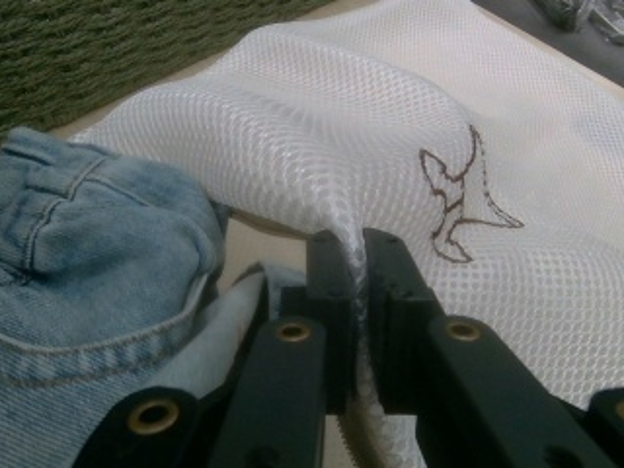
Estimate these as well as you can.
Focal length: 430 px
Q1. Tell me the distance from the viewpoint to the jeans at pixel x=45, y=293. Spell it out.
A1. One hundred thirty-seven millimetres

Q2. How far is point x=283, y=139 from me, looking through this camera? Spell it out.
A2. One hundred thirty-seven millimetres

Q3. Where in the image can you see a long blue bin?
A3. No long blue bin in view

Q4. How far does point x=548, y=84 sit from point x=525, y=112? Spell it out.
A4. Forty-one millimetres

